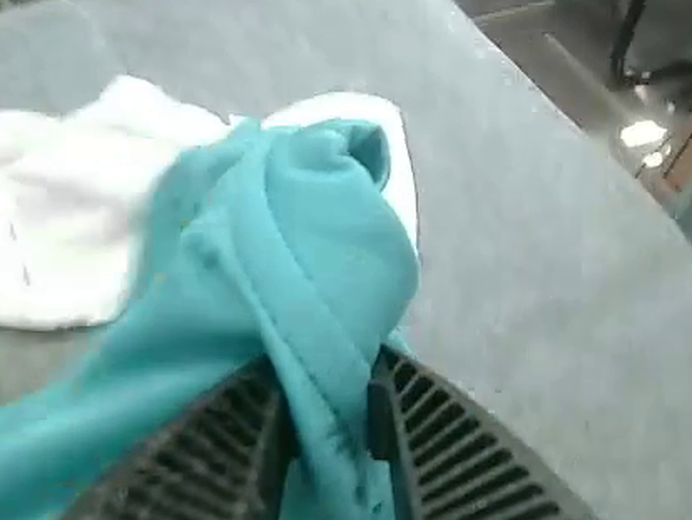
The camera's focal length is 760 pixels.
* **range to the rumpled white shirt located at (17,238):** 45 cm
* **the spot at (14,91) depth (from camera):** 52 cm
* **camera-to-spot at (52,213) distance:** 46 cm
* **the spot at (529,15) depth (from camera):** 200 cm
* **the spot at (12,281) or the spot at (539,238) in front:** the spot at (12,281)
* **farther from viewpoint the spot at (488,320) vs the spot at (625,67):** the spot at (625,67)
